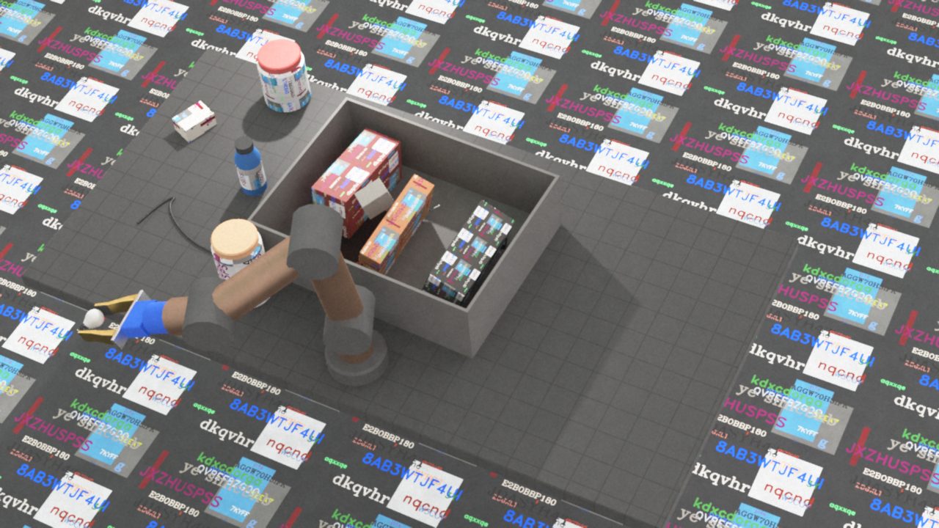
Point (150, 109) lies at roughly three hundred eighty-five centimetres from the camera.
The depth of the jar at (283, 75) is two hundred seventy-seven centimetres.
The distance from the camera to the block at (374, 198) is two hundred fifty-five centimetres.
Checking point (418, 317) against point (736, 395), the farther from the camera turns out to be point (736, 395).
From the look of it, the box at (194, 121) is two hundred eighty centimetres from the camera.
The bottle at (249, 167) and the block at (374, 198) sit about twenty-five centimetres from each other.
